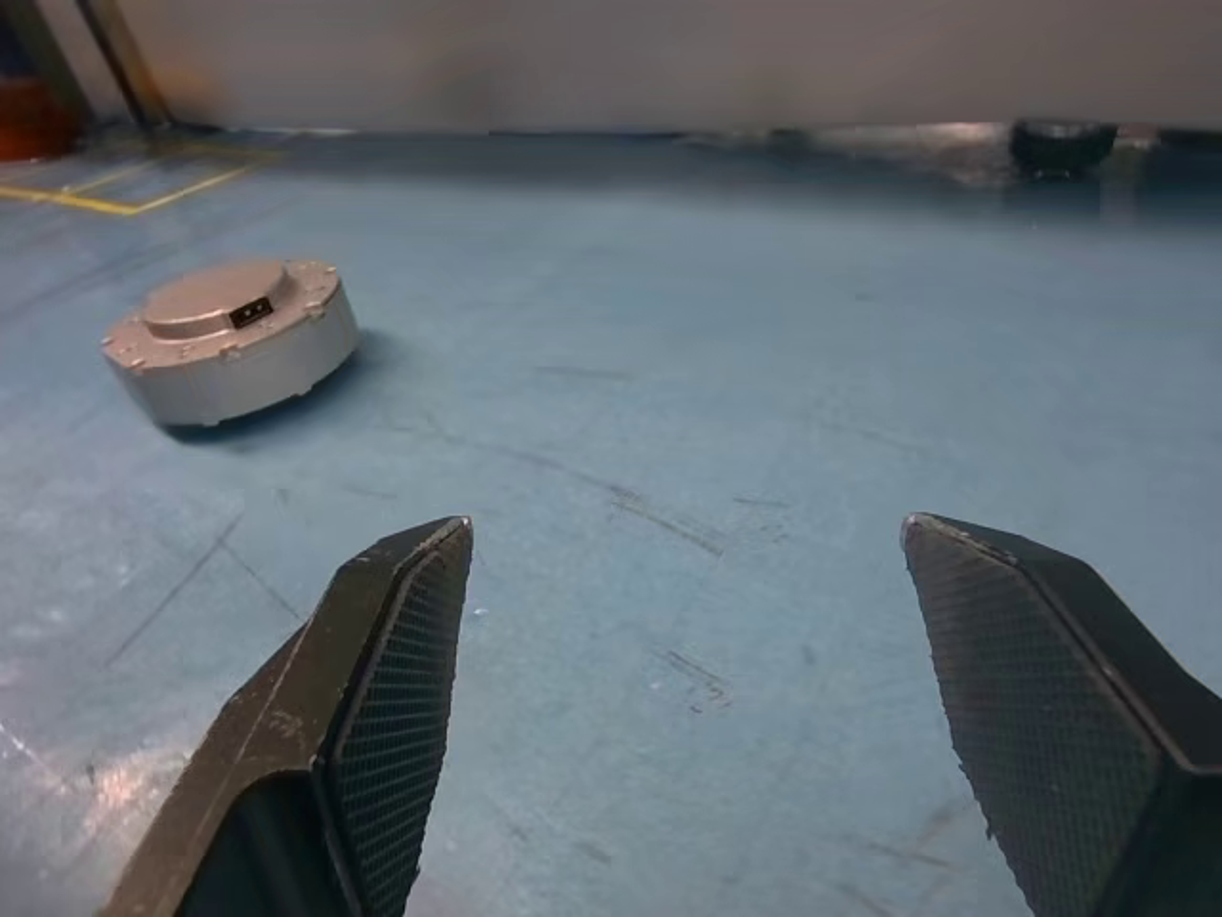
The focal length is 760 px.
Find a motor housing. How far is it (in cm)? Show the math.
Position in the image: (231, 341)
Edges: (117, 377), (347, 301)
Apparent span = √((347 - 117)² + (377 - 301)²) = 242 px
Real span ≈ 8.9 cm
Distance from the camera = focal length · real span / apparent span = 760 · 8.9 / 242 = 28.0 cm
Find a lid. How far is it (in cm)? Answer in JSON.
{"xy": [224, 298], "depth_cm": 28.6}
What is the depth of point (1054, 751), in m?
0.071
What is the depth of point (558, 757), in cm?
15.9
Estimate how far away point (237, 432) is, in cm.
28.7
